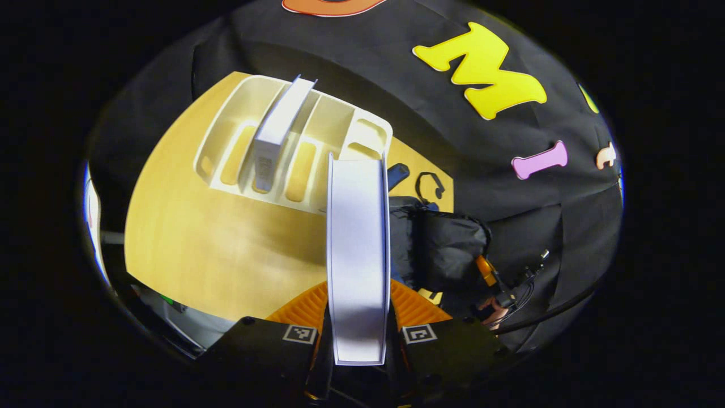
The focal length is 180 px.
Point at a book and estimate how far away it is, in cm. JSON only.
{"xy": [356, 249], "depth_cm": 10.0}
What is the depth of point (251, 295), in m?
0.279
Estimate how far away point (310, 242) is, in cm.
38.2
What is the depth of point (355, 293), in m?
0.095
